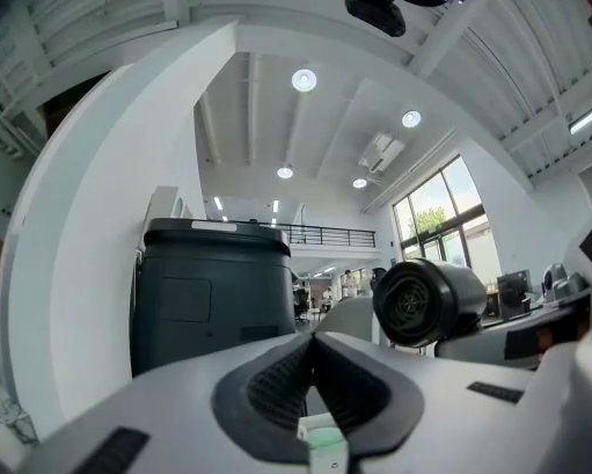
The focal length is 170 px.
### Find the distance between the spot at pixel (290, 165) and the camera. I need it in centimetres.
556.9

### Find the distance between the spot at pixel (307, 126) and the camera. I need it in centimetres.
452.5

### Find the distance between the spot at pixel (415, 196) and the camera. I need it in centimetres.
500.1

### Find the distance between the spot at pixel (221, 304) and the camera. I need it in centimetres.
45.6

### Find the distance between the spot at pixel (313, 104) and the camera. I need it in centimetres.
390.9

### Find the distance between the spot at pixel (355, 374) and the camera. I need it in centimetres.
6.1

